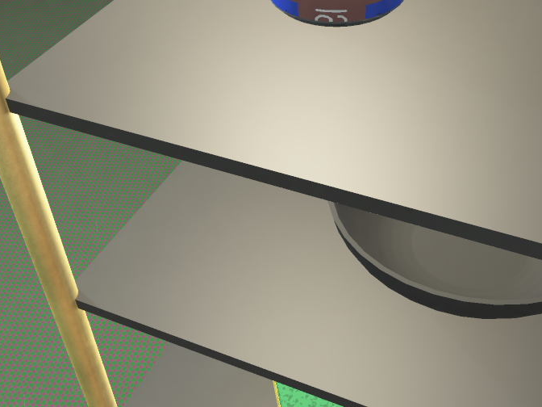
> Give an estimate of the distance between the point at (x=375, y=235) and the point at (x=56, y=328). Answer in cm.
183.6 centimeters
> Distance between the point at (x=398, y=60) and the point at (x=400, y=291) please
Answer in cm.
11.7 centimeters
> Say the depth of the point at (x=56, y=328). Answer in cm.
213.3 centimeters
> What's the distance from my viewpoint to the point at (x=68, y=320)? Answer in cm.
44.8 centimeters
> Say whether the point at (x=68, y=202) is located less than 500 centimeters from the camera that shot this. True or false?
true
> Out of the point at (x=398, y=60) and the point at (x=435, y=182), which is closer in?
the point at (x=435, y=182)
> If I'm looking through this camera, how far away is the point at (x=400, y=291)? Answer in cm.
38.6 centimeters
> Check whether the distance from the camera to the point at (x=375, y=235) is below 22 centimeters. True or false?
false
